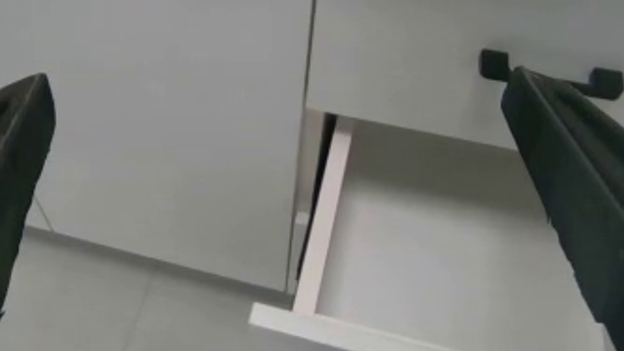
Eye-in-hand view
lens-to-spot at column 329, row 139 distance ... 58.8cm
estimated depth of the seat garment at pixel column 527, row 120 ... no seat garment visible
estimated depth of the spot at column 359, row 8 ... 42.6cm
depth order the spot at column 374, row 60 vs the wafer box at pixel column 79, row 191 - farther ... not in frame
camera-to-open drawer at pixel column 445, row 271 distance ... 65.1cm
